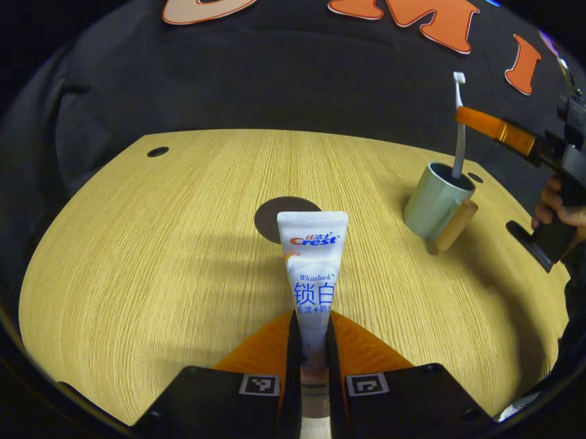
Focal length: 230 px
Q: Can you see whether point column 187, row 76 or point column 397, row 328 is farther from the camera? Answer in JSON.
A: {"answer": "point column 187, row 76"}
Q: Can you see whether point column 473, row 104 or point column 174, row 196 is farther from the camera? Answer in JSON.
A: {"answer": "point column 473, row 104"}
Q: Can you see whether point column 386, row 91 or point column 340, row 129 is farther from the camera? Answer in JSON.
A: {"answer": "point column 340, row 129"}
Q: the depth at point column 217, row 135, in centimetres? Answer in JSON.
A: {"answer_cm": 59.4}
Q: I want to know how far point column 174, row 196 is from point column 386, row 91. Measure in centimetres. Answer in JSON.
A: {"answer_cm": 70.9}
